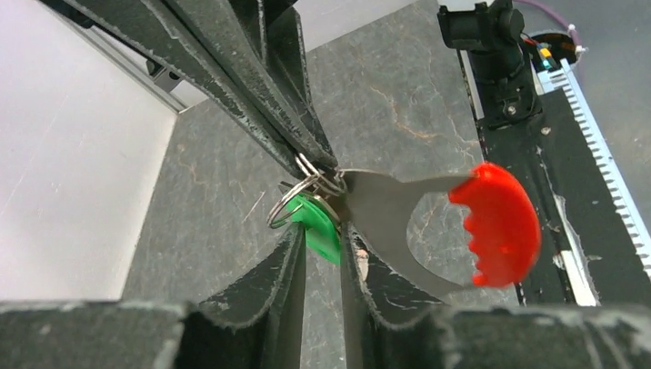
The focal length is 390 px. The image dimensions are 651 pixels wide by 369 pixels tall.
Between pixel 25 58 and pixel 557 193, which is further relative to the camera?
pixel 25 58

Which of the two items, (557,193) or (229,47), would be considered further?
(557,193)

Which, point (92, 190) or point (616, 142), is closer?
point (616, 142)

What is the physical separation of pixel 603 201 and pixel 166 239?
2.367 ft

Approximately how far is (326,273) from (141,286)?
410 mm

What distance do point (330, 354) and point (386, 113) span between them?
1.244ft

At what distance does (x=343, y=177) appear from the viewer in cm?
13.5

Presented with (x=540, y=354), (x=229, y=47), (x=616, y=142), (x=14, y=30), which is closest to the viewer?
(x=540, y=354)

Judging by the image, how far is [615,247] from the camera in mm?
392

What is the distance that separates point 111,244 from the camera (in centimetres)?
81.3

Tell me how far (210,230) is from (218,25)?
2.153 feet

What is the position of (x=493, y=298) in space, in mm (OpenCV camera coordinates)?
(184, 125, 430)

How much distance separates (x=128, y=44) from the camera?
129mm

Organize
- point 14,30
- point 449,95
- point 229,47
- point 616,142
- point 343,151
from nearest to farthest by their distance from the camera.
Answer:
1. point 229,47
2. point 616,142
3. point 449,95
4. point 343,151
5. point 14,30

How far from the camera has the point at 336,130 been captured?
0.693 metres

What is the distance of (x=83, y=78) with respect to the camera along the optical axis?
2.790 ft

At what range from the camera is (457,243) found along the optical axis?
1.578 ft

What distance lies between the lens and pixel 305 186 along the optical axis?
0.128m

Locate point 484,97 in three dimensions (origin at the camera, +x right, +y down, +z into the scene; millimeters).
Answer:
(224, -123, 552)

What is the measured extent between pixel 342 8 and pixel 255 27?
75.7cm

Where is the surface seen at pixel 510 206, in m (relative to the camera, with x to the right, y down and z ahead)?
(0.083, 0.010, 0.176)

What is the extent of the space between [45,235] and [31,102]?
25.8cm

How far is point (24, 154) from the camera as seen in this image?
2.339ft
